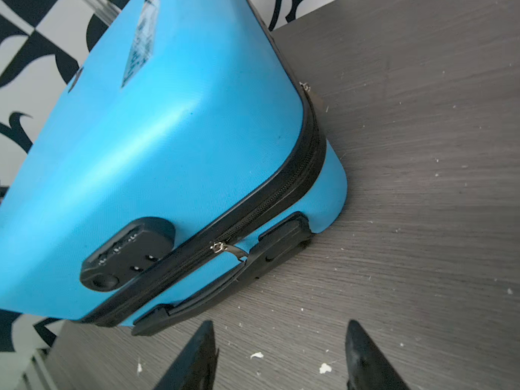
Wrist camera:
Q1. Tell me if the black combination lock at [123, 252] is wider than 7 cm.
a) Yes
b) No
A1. b)

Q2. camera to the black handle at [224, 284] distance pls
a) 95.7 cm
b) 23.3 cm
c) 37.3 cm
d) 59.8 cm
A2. b)

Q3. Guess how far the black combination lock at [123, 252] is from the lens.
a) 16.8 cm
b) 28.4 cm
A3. a)

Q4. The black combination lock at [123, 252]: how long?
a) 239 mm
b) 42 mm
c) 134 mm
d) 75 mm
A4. d)

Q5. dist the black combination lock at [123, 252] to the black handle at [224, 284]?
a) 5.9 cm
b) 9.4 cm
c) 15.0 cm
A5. b)

